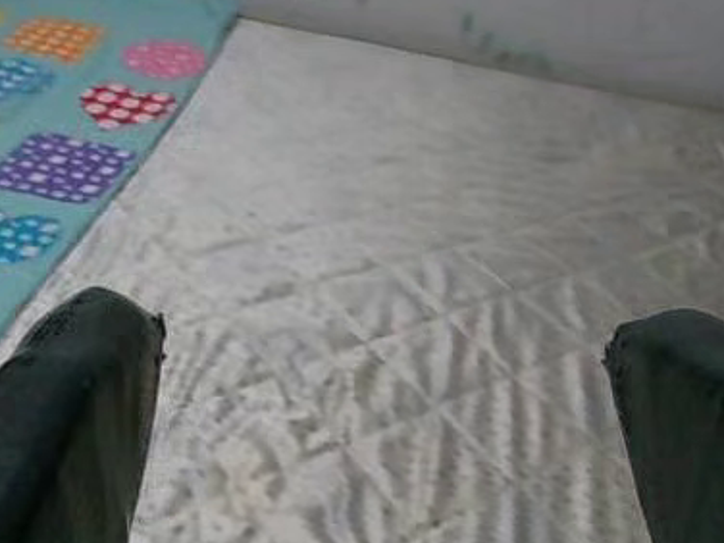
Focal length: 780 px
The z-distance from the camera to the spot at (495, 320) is 752 mm.
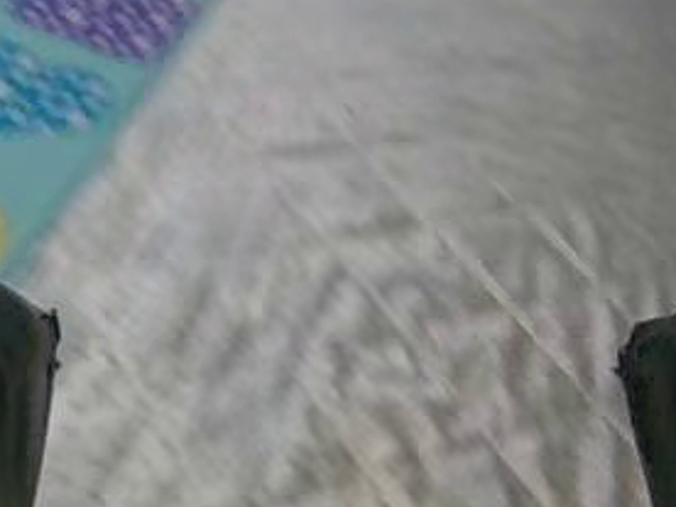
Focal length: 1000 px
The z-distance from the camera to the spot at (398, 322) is 644 mm.
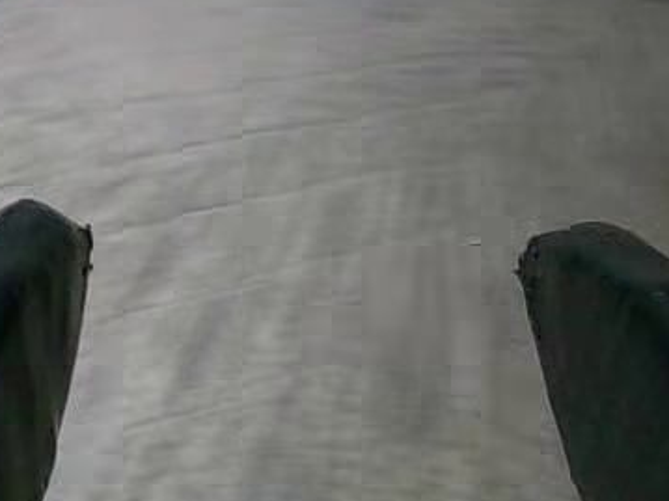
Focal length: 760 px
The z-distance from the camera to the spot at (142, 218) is 637 mm.
